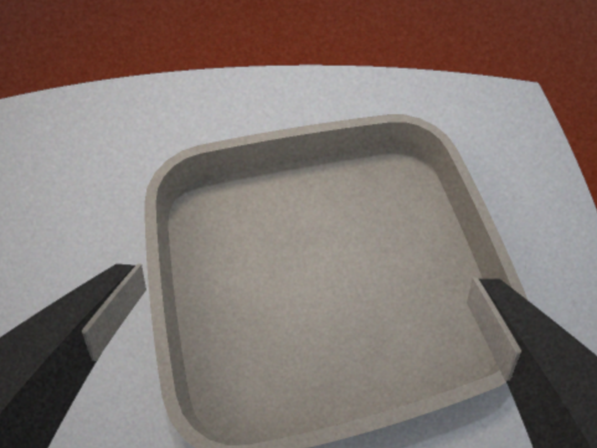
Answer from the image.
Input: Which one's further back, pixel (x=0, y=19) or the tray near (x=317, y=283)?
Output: pixel (x=0, y=19)
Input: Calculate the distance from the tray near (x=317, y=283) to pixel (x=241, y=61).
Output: 136.2 centimeters
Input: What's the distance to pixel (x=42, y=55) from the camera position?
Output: 152.3 centimeters
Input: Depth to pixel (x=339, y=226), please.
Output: 25.6 centimeters
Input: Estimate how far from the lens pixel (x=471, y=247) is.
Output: 24.6 centimeters
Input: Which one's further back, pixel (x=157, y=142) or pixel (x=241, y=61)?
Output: pixel (x=241, y=61)
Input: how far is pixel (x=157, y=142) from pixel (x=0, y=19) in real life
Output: 253.6 centimeters
